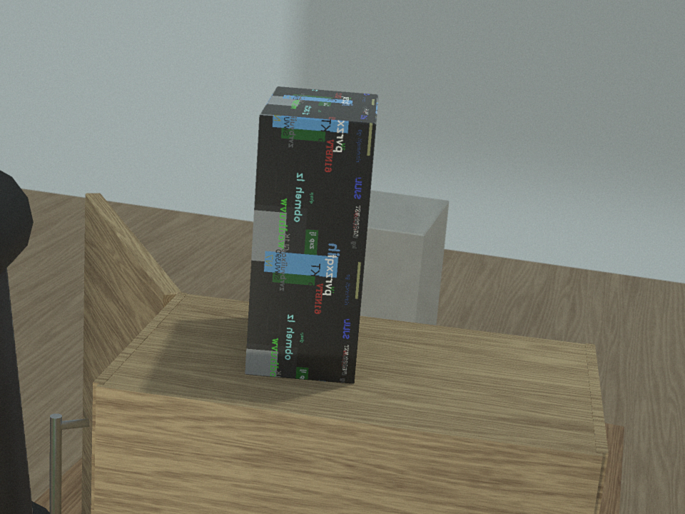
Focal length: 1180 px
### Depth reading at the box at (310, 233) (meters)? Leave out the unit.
0.66

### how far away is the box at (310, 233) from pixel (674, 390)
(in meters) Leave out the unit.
3.33

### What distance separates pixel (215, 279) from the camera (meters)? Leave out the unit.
4.50

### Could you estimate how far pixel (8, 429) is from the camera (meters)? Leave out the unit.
1.11

